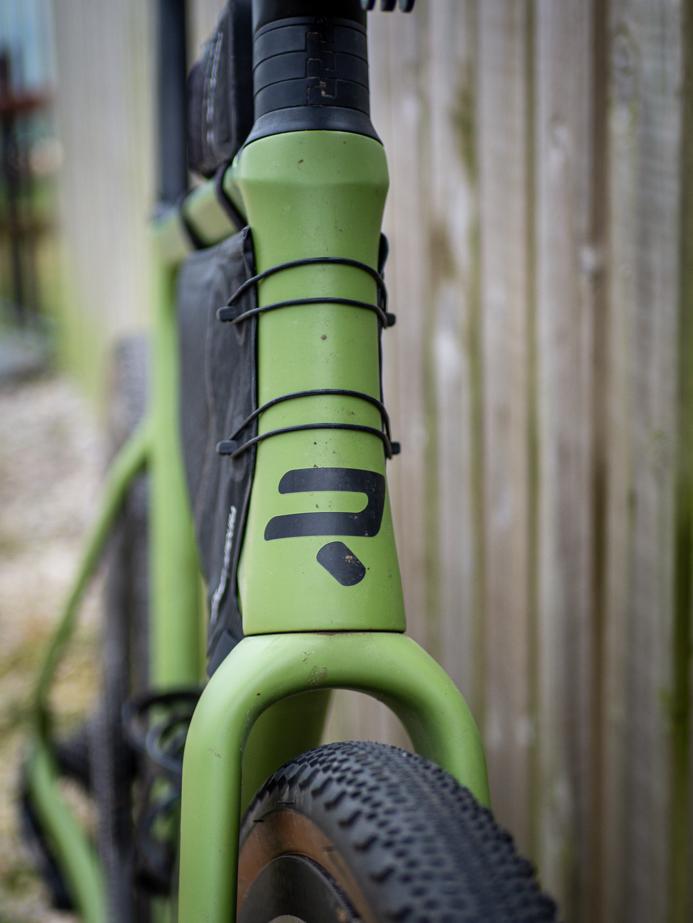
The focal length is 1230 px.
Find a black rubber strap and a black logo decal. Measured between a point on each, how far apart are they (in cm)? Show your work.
Black rubber strap: pixel (237, 449), depth ≈ 47.0 cm
Black logo decal: pixel (331, 519), depth ≈ 44.0 cm
Difference across the image ≈ 4.4 cm
Depth difference = 47.0 - 44.0 = 3.0 cm
Distance = √(difference across the image² + depth difference²) = √(4.4² + 3.0²) = 5.3 cm
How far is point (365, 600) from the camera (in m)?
0.44
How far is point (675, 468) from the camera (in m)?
0.63
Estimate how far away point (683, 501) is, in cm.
62.5
